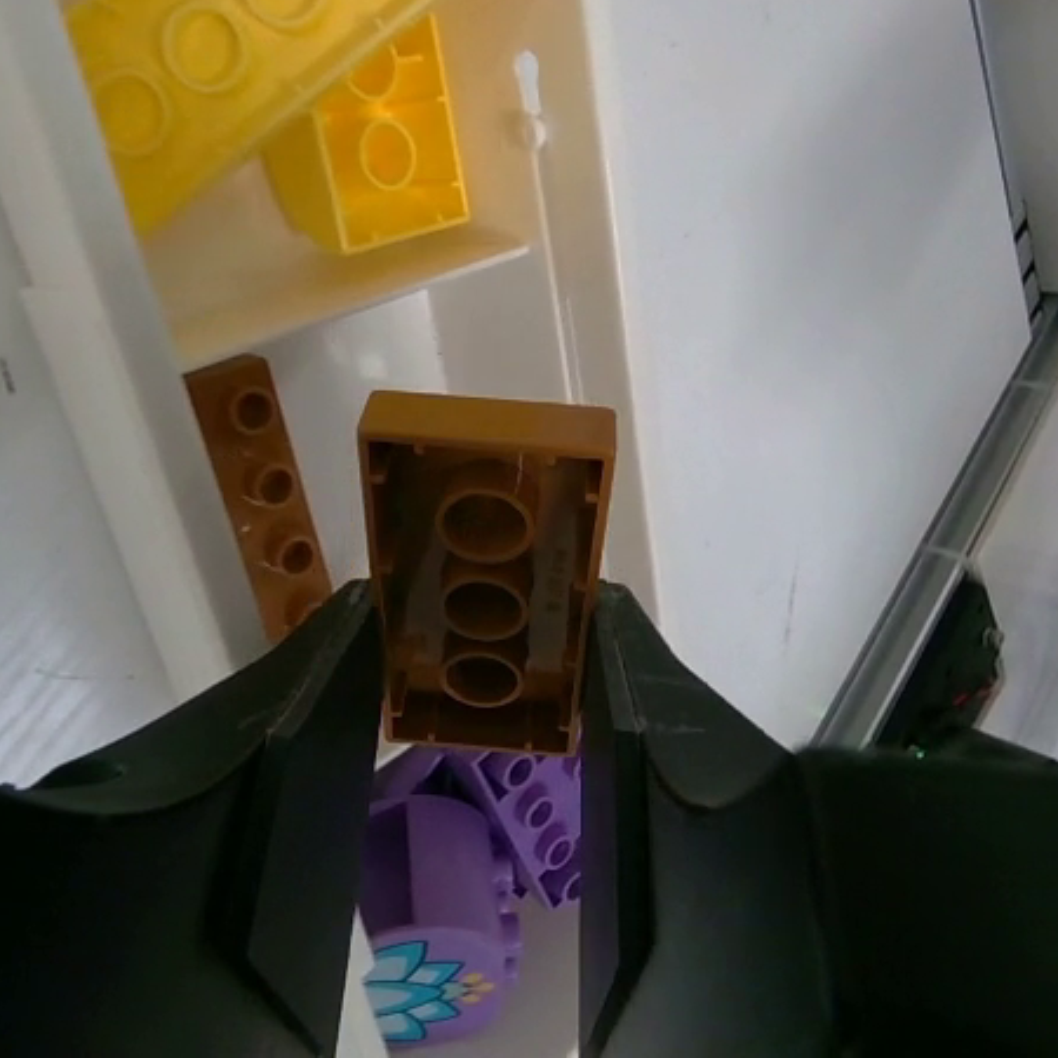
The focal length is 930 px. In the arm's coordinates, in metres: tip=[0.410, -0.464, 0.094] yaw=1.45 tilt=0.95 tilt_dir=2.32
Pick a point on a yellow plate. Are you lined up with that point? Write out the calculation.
Yellow plate: at (231, 27)
Where the gripper would land, going straight down: (287, 537)
Offset right in the picture ≈ -0.018 m
Offset up in the picture ≈ 0.090 m
Picture right, in the arm's axes = (cos(yaw), sin(yaw)) = (cos(1.45), sin(1.45)) = (0.121, 0.993)
Picture up, in the arm's axes = (-sin(yaw), cos(yaw)) = (-0.993, 0.121)
Move = offset right · picture right + offset up · picture up = -0.018 · (0.121, 0.993) + 0.090 · (-0.993, 0.121) = (-0.092, -0.007) m
Target = tip + move = (0.410, -0.464) + (-0.092, -0.007) = (0.318, -0.471) m
Length of the move = √((-0.092)² + (-0.007)²) = 0.092 m
Lined up (within 0.02 m)? 0.092 ≥ 0.02, so no
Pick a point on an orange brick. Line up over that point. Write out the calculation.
Orange brick: at (483, 546)
Where the gripper would land, going straight down: (287, 537)
Offset right in the picture ≈ -0.013 m, ignoring height (the point only appears right of the landing spot because of the viewpoint)
Offset up in the picture ≈ 0.016 m
Picture right, in the arm's axes = (cos(yaw), sin(yaw)) = (cos(1.45), sin(1.45)) = (0.121, 0.993)
Picture up, in the arm's axes = (-sin(yaw), cos(yaw)) = (-0.993, 0.121)
Move = offset right · picture right + offset up · picture up = -0.013 · (0.121, 0.993) + 0.016 · (-0.993, 0.121) = (-0.017, -0.011) m
Target = tip + move = (0.410, -0.464) + (-0.017, -0.011) = (0.393, -0.475) m
Length of the move = √((-0.017)² + (-0.011)²) = 0.02025 m
Already lined up (within 0.02 m)? 0.02025 ≥ 0.02, so no
